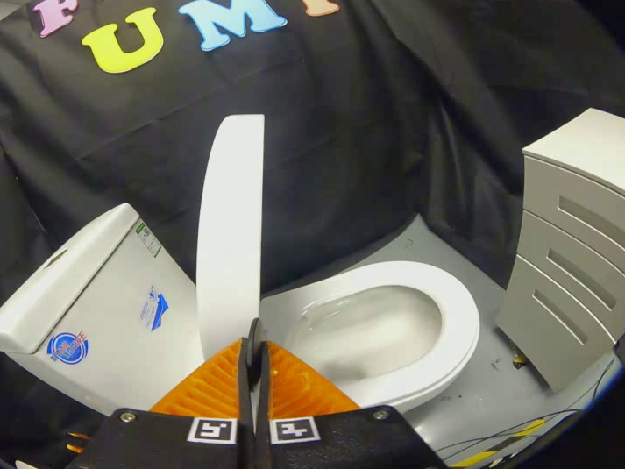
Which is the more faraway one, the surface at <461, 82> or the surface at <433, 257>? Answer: surface at <433, 257>
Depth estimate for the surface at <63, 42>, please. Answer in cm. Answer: 54.8
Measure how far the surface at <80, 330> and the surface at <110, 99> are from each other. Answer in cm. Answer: 97.3
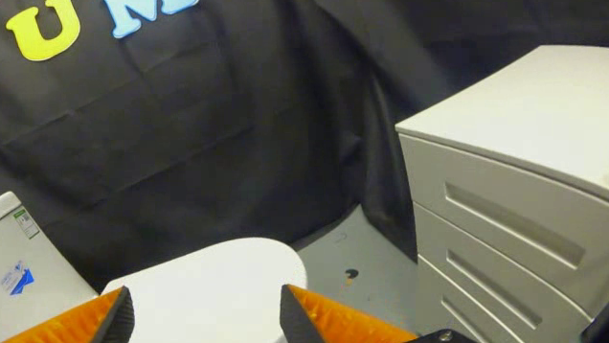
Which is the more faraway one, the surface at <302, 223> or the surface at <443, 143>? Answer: surface at <302, 223>
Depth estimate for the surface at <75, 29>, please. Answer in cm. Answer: 84.8
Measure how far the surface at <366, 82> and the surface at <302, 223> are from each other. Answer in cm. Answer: 66.9
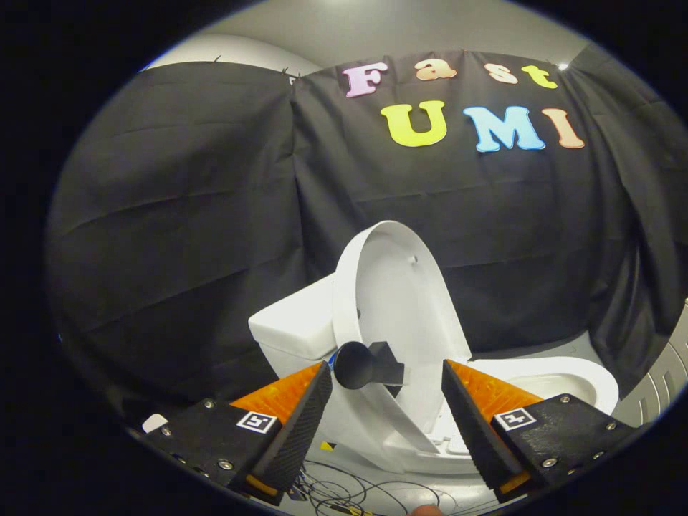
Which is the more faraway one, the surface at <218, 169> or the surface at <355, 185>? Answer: surface at <355, 185>
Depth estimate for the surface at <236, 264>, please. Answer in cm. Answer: 86.9
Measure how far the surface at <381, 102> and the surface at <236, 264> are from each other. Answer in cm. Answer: 117.6
